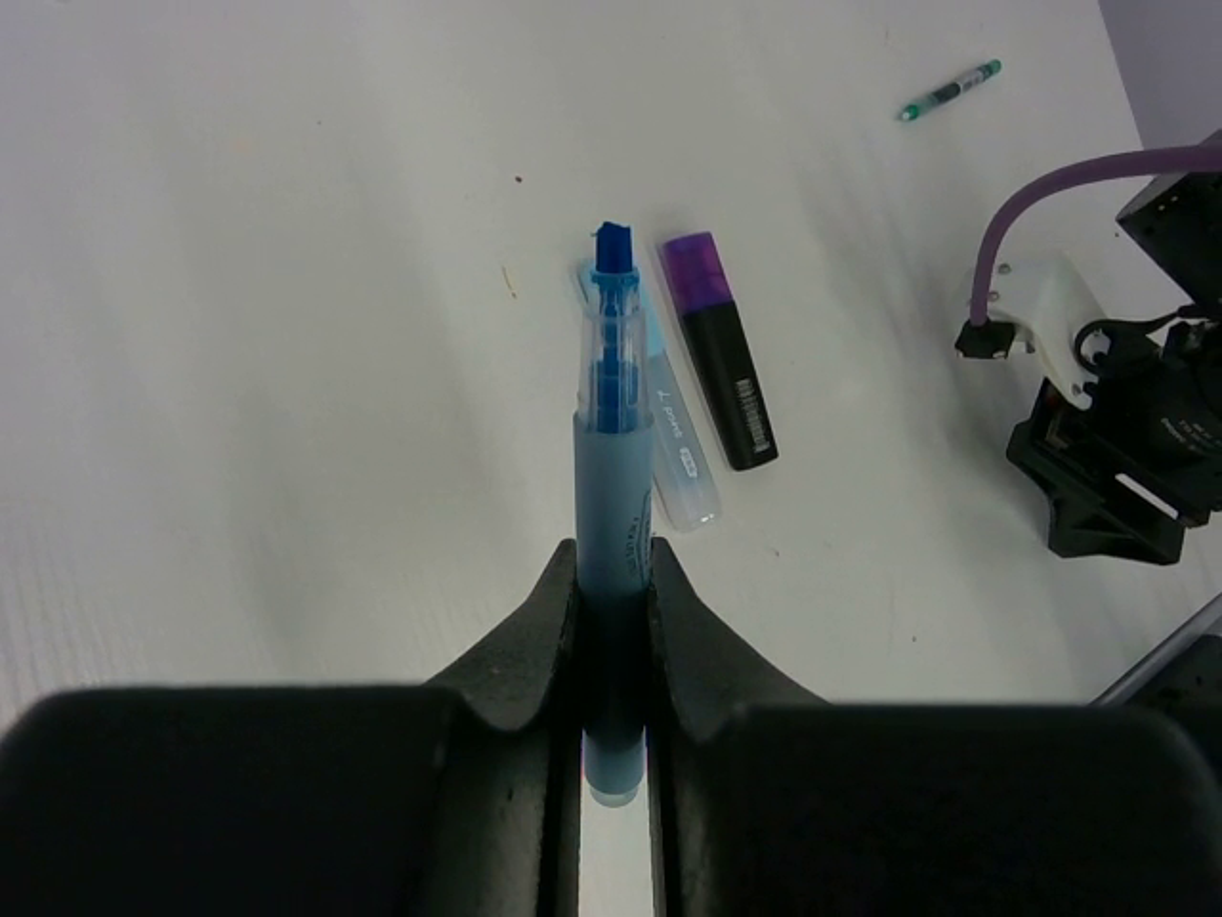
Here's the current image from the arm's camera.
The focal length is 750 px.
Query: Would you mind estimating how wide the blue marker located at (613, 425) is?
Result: Somewhere near 1.1 cm.
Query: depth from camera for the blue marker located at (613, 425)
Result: That's 10.3 cm.
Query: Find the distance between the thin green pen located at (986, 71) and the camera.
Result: The thin green pen located at (986, 71) sits about 48.0 cm away.
